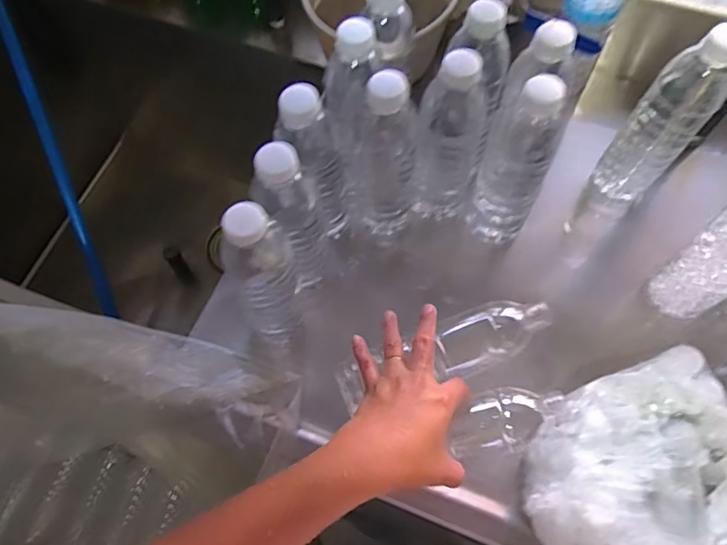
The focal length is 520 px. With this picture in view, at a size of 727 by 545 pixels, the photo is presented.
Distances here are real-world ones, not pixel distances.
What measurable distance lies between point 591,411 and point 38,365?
591 millimetres

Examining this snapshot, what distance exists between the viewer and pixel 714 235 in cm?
46.8

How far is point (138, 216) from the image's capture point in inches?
48.32

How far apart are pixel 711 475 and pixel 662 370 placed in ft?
0.335

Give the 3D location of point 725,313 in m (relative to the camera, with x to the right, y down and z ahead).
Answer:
(0.394, 0.049, 0.580)

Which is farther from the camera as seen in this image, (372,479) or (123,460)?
(123,460)

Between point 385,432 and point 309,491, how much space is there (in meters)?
0.069

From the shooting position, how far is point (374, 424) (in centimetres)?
37.7

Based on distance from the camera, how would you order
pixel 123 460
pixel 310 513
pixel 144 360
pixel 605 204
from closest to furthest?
1. pixel 310 513
2. pixel 144 360
3. pixel 605 204
4. pixel 123 460

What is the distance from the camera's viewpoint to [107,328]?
1.818ft

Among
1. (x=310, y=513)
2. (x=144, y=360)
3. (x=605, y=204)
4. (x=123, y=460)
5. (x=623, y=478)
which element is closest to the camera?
(x=310, y=513)

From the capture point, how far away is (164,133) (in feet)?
3.918

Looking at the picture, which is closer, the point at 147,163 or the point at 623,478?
the point at 623,478

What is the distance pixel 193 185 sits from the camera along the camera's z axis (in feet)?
4.274

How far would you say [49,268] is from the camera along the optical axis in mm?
1057

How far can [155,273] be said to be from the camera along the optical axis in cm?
133.0

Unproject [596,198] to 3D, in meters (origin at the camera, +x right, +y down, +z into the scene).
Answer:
(0.274, -0.084, 0.635)

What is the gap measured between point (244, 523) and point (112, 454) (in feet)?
2.140

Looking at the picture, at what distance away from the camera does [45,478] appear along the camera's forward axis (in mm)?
804

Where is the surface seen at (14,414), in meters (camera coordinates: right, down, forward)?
(-0.500, 0.206, 0.722)

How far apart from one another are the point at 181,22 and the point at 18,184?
0.429 meters

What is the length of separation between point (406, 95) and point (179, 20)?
540 mm

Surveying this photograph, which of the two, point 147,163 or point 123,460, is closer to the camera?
point 123,460
